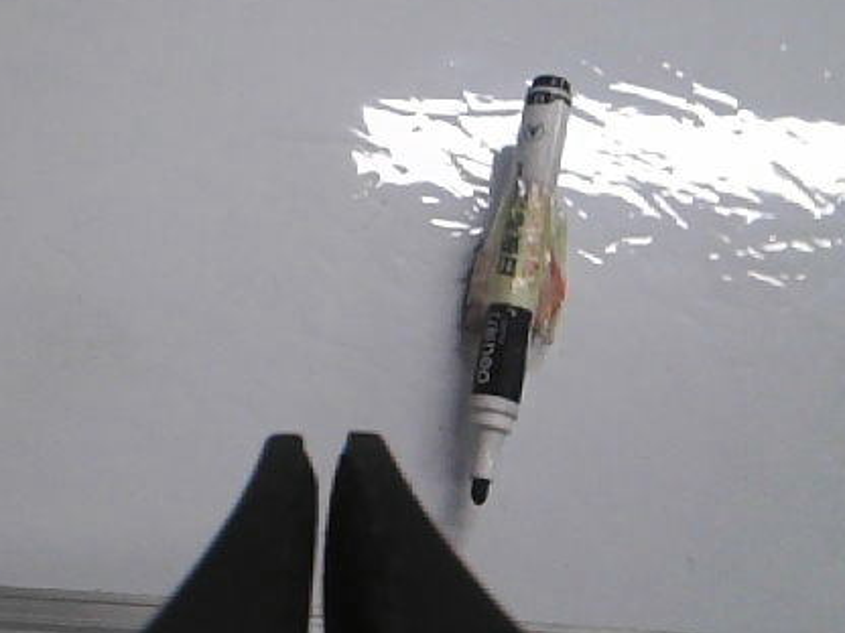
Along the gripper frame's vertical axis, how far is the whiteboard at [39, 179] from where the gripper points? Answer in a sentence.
The up/down offset of the whiteboard at [39, 179] from the tool axis, in the tool frame, is 3.1 centimetres down.
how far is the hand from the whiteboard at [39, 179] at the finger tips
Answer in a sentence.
Measured at the fingertips, my distance to the whiteboard at [39, 179] is 23.8 centimetres.
